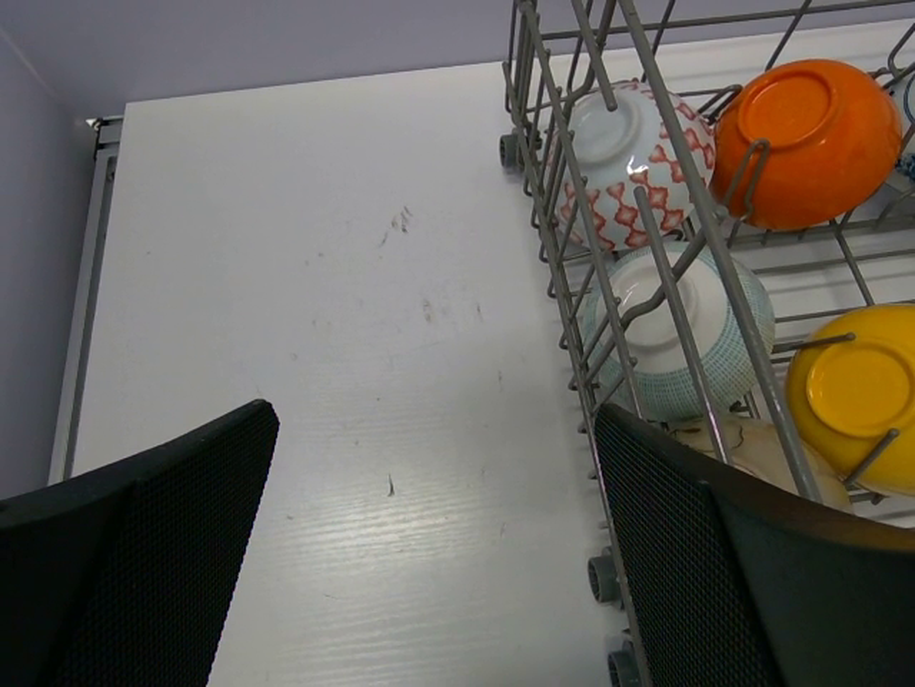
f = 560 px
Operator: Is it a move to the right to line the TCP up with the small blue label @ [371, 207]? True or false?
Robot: There isn't a small blue label in this view.
